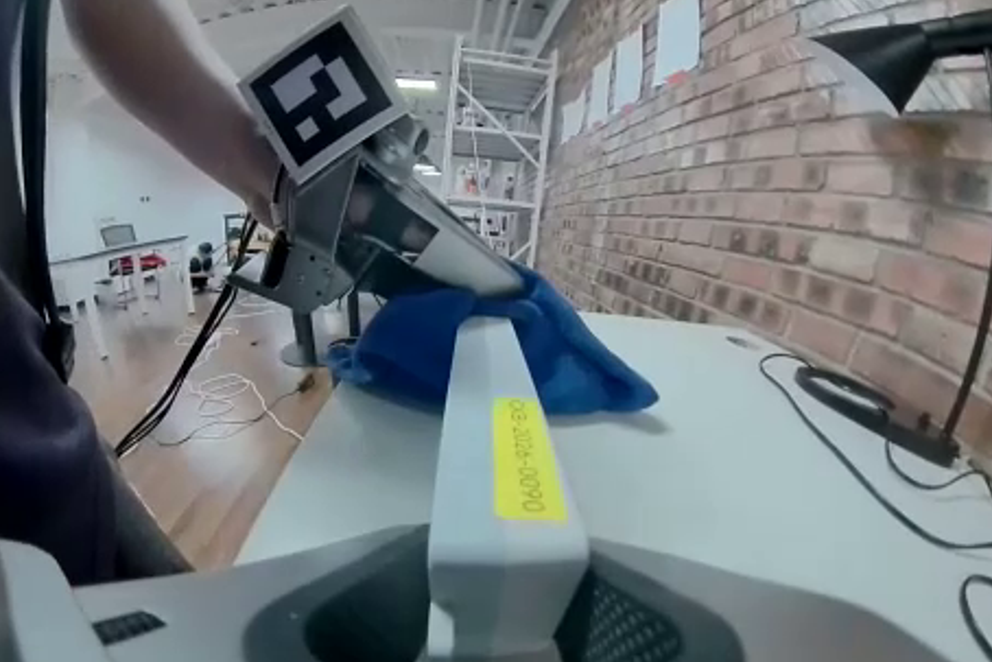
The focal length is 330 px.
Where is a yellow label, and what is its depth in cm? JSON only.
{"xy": [525, 462], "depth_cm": 9.8}
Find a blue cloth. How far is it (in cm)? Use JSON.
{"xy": [403, 357], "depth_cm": 19.5}
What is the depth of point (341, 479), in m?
0.136
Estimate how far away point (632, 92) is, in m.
0.878
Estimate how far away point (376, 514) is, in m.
0.121
